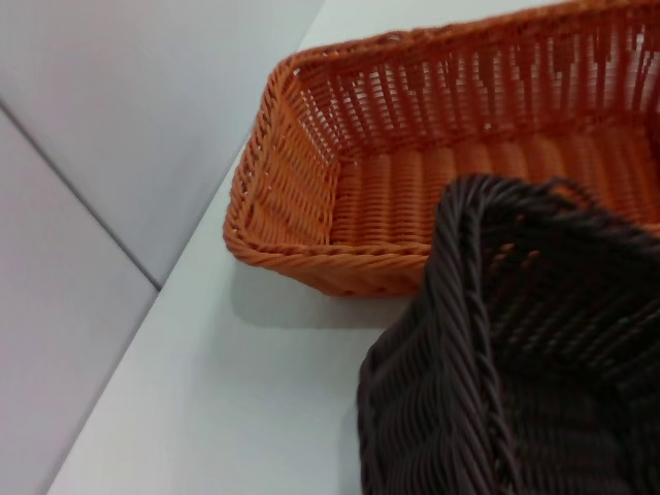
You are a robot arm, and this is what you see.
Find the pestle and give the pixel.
Not in frame
